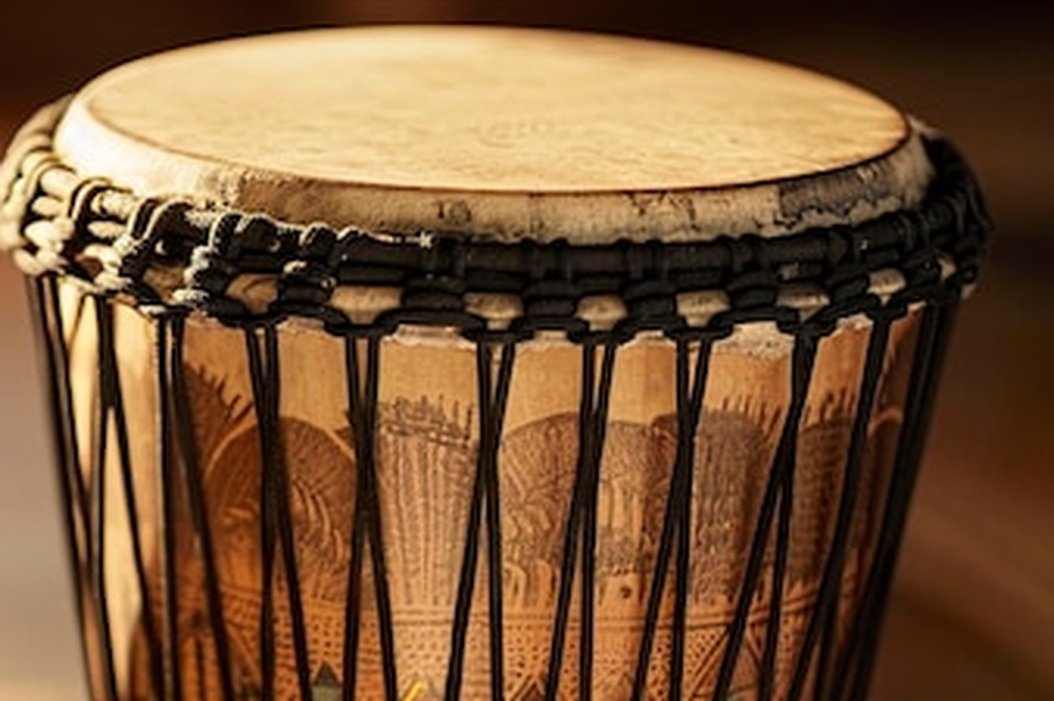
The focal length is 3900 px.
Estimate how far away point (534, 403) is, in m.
0.96
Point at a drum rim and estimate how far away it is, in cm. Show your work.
Location: (469, 266)
Opposite edges: (1, 247), (974, 275)
Span in the image = sqrt((974 - 1)**2 + (275 - 247)**2) = 973 px
Actual span ~ 23.8 cm
Depth = focal length * actual span / span in the image = 3900 * 23.8 / 973 = 95.4 cm
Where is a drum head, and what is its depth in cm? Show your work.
Location: (500, 135)
Opposite edges: (63, 123), (924, 154)
Span in the image = sqrt((924 - 63)**2 + (154 - 123)**2) = 862 px
Actual span ~ 22.4 cm
Depth = focal length * actual span / span in the image = 3900 * 22.4 / 862 = 101.3 cm
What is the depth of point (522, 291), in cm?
93.9
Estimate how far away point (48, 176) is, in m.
1.01
